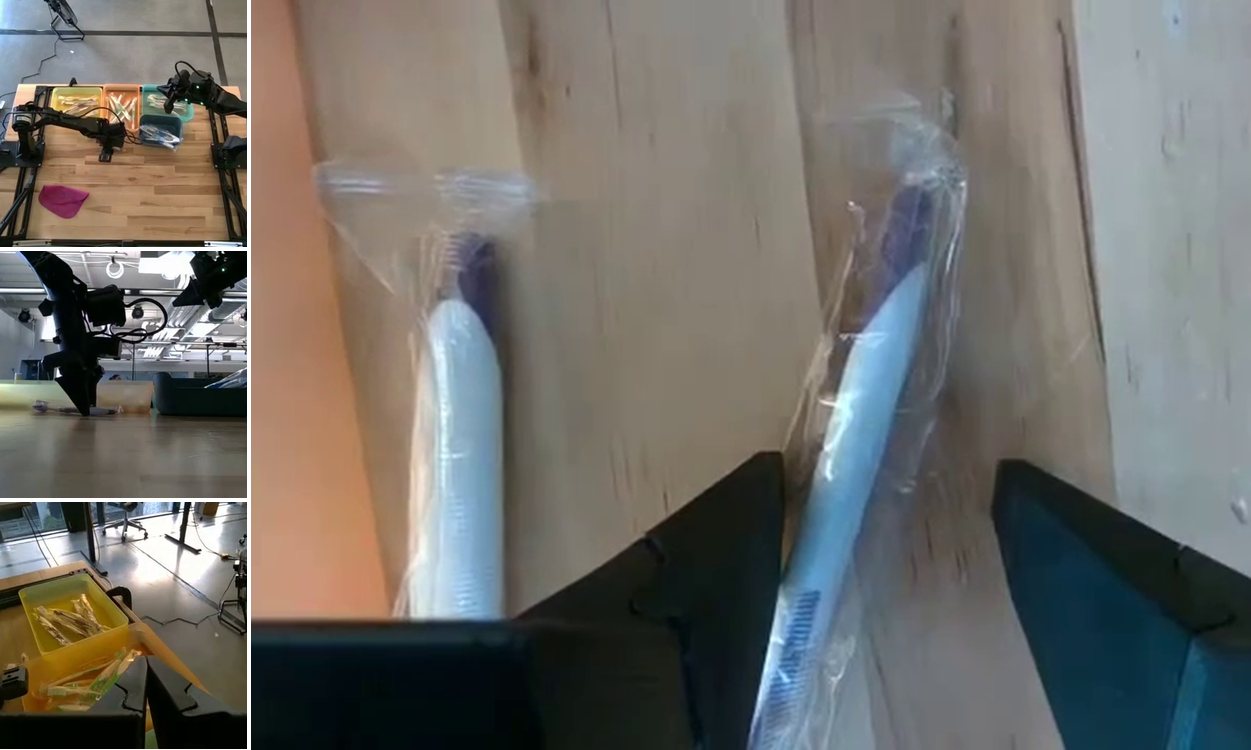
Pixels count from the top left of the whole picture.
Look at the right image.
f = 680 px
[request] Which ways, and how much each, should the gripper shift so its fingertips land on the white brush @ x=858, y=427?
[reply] Left: 0.6 cm, then up: 1.7 cm, then back: 0.9 cm.
